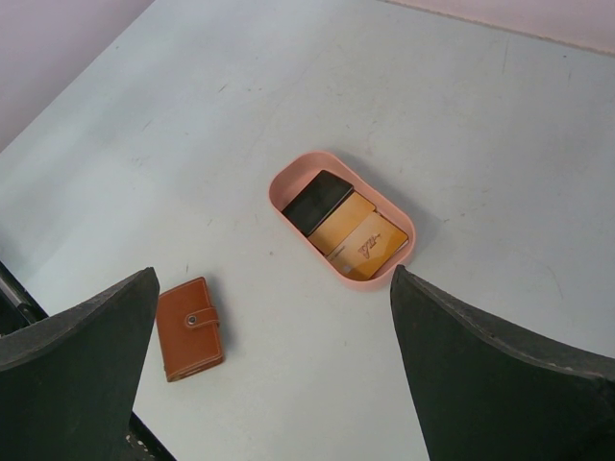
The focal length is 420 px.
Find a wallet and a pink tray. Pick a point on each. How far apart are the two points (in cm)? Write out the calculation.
Wallet: pixel (187, 321), depth ≈ 48.3 cm
Pink tray: pixel (298, 173), depth ≈ 54.3 cm
Offset across the image ≈ 22.3 cm
Depth offset = 54.3 - 48.3 = 6.0 cm
Straight-line distance = sqrt(offset across the image^2 + depth offset^2) = sqrt(22.3^2 + 6.0^2) = 23.1 cm
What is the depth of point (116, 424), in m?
0.11
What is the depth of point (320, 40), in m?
0.67
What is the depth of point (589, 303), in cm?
40.8
